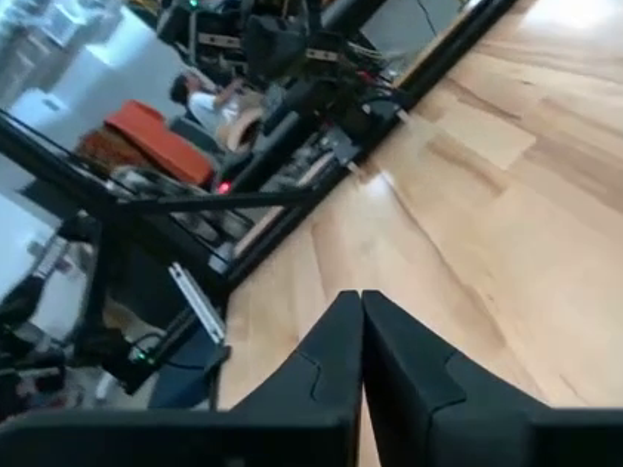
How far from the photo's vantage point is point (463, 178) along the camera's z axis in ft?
1.604

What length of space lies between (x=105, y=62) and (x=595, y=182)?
216.23 inches

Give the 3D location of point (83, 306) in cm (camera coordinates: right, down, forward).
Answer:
(-41.6, 13.4, 88.1)

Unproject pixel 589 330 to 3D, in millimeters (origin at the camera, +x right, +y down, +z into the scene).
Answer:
(163, 57, 277)

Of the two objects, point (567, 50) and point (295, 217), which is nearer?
point (567, 50)

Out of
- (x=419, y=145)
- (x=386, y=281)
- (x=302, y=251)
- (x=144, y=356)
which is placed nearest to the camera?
(x=386, y=281)

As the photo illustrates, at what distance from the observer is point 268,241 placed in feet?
2.631

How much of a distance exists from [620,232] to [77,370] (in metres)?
0.892

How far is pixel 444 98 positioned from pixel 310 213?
0.273 metres

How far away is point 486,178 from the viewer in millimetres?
460

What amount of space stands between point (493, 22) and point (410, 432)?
74.9cm

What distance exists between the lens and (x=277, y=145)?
3.505 feet

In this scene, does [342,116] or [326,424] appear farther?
[342,116]

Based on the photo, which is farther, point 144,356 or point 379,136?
point 144,356

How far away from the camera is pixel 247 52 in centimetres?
52.0

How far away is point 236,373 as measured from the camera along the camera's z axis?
24.21 inches

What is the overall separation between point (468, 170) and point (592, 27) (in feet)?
0.631

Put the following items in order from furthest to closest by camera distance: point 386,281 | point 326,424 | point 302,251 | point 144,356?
point 144,356 → point 302,251 → point 386,281 → point 326,424

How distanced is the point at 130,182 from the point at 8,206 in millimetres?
3230

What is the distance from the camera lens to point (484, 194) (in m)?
0.445

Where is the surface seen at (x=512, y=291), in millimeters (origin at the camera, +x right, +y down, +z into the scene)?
(145, 42, 343)

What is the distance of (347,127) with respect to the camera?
743mm

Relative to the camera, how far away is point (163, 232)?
773 mm
